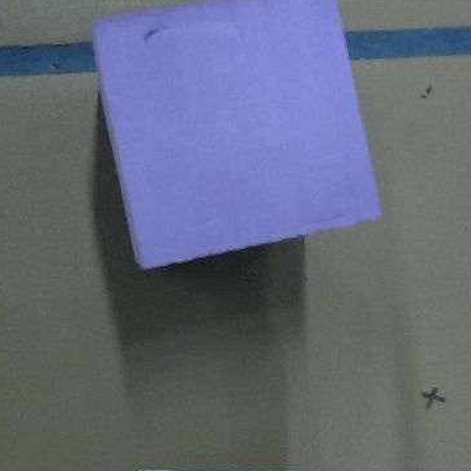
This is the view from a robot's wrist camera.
- For a two-finger grasp, how wide is the purple block located at [234, 121] (mm)?
- 60 mm.
- distance camera the purple block located at [234, 121]
Use mm.
- 144 mm.
